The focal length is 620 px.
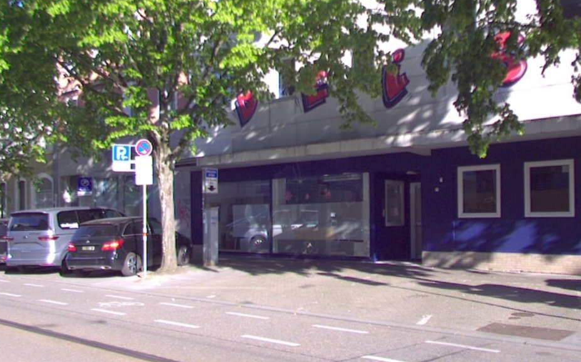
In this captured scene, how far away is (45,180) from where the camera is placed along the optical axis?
32.1 metres

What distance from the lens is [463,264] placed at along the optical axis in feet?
51.5

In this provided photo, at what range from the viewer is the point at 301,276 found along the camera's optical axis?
53.3 ft

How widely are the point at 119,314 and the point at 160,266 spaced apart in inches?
230

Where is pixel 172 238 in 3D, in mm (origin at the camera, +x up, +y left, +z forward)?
(-1506, 3144, 16904)

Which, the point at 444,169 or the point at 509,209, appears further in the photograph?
the point at 444,169

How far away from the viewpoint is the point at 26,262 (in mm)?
18091

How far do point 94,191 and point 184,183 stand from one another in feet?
22.4

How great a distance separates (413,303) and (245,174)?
37.2 ft

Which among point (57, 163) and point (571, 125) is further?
point (57, 163)

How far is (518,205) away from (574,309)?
5506mm

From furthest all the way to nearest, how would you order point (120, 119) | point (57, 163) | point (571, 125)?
point (57, 163) > point (120, 119) > point (571, 125)

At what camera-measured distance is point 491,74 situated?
10193mm

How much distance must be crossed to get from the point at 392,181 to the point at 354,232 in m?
1.89

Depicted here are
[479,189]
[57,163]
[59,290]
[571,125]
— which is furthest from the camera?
[57,163]

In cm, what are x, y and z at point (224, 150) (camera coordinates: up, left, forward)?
(106, 234, 2239)

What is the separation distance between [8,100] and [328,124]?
30.0ft

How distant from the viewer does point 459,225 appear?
52.1 feet

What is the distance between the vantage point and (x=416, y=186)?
18.8 metres

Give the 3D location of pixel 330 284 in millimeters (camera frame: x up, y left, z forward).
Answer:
(-2320, -937, 14198)

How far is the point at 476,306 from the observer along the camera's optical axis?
1047 centimetres

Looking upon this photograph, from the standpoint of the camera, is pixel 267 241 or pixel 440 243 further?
pixel 267 241

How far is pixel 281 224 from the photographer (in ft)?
67.1
